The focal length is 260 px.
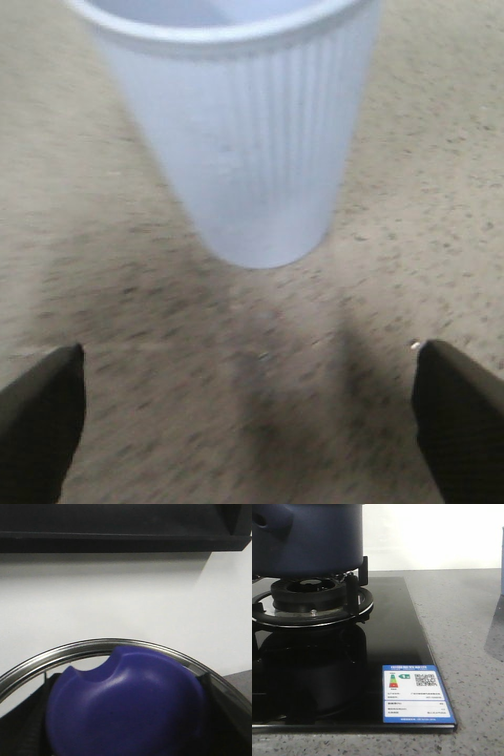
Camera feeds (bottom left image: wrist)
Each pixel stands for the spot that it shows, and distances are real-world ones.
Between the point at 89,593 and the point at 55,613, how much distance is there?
2.32 inches

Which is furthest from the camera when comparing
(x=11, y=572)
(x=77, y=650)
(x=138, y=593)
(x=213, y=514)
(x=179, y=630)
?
(x=179, y=630)

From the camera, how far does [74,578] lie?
37.8 centimetres

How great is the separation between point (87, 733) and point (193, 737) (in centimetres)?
3.7

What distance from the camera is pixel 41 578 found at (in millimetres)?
359

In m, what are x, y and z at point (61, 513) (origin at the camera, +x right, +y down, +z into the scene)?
(-0.072, -0.130, 0.286)

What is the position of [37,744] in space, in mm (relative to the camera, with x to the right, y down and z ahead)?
(-25, 32, 76)

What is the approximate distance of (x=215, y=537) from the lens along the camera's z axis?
35.8 centimetres

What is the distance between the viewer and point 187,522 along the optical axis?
350 mm

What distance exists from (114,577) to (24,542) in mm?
160

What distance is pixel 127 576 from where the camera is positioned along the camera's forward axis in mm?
409

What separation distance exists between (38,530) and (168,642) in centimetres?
31.7

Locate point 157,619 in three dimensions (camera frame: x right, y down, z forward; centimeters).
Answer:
(5.8, -2.0, 47.0)

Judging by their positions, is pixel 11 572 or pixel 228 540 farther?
pixel 228 540

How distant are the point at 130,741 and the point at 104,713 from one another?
1.4 centimetres

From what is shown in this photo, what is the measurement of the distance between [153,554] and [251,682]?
0.385m

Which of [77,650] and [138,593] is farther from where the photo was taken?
[138,593]

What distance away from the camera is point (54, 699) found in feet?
0.298

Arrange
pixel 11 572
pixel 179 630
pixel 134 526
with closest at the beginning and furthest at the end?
pixel 134 526 < pixel 11 572 < pixel 179 630

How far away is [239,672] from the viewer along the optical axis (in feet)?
2.093

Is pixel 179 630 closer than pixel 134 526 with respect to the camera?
No

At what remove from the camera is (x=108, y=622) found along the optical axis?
0.432m

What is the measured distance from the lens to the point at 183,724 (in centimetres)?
9.7
